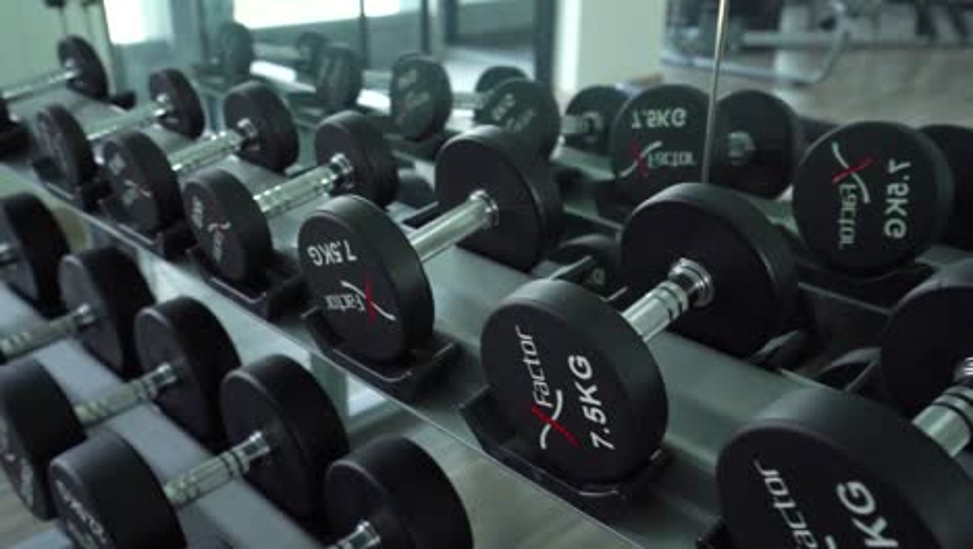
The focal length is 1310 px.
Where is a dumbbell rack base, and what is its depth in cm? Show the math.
Pixel: (547, 477)
Endpoints: (464, 419), (635, 500)
Size in the image = sqrt((635 - 464)^2 + (500 - 419)^2) = 189 px
True size: about 13.8 cm
Distance = focal length * true size / size in the image = 1310 * 13.8 / 189 = 95.7 cm
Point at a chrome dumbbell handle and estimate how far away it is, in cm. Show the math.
Pixel: (304, 188)
Endpoints: (260, 208), (352, 167)
Size in the image = sqrt((352 - 260)^2 + (208 - 167)^2) = 101 px
True size: about 9.9 cm
Distance = focal length * true size / size in the image = 1310 * 9.9 / 101 = 128.4 cm
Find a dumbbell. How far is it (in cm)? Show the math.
Pixel: (610, 354)
Endpoints: (518, 429), (768, 221)
Size in the image = sqrt((768 - 518)^2 + (429 - 221)^2) = 325 px
True size: about 23.1 cm
Distance = focal length * true size / size in the image = 1310 * 23.1 / 325 = 93.1 cm
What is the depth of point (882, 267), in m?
1.229
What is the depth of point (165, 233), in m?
1.323
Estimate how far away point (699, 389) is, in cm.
98.9
